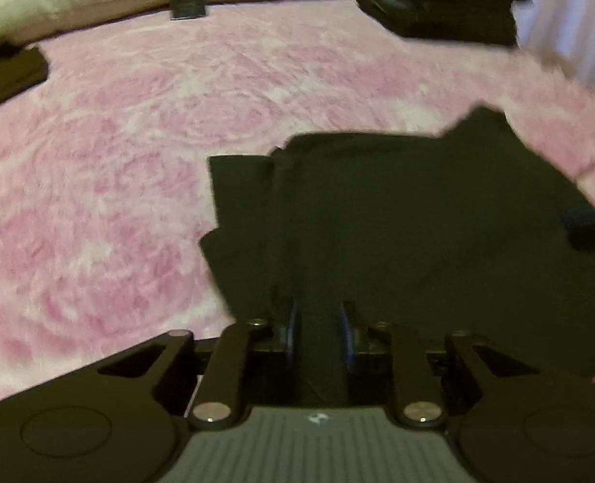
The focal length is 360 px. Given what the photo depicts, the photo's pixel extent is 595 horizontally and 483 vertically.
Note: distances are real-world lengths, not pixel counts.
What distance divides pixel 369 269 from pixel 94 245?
189 mm

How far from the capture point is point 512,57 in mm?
675

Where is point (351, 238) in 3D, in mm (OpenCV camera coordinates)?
(31, -2, 209)

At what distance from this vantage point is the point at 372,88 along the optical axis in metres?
0.437

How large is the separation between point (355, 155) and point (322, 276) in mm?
117

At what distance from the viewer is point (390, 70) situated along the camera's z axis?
49.8cm

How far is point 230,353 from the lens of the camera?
0.088m

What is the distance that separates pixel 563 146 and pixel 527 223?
0.284 m

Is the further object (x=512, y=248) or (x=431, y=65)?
(x=431, y=65)

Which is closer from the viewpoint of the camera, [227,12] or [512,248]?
[512,248]

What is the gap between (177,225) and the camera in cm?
24.9

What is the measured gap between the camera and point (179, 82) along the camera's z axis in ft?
1.354

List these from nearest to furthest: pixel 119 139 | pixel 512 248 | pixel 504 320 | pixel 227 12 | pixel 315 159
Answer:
1. pixel 504 320
2. pixel 512 248
3. pixel 315 159
4. pixel 119 139
5. pixel 227 12

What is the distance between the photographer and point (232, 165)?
251 millimetres

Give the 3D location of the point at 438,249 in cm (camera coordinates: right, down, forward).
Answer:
(8.5, 0.5, 20.6)

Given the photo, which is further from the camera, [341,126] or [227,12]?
[227,12]

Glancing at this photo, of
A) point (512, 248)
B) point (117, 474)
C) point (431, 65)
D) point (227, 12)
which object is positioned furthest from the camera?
point (227, 12)

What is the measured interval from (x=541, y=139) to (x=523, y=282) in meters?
0.324

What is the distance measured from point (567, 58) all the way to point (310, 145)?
1583 millimetres

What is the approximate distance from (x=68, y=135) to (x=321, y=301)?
13.09 inches

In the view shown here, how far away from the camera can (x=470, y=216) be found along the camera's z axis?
0.228 m

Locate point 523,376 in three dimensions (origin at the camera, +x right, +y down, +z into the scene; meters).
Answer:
(0.047, 0.029, 0.062)

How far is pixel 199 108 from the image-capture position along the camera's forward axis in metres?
0.366
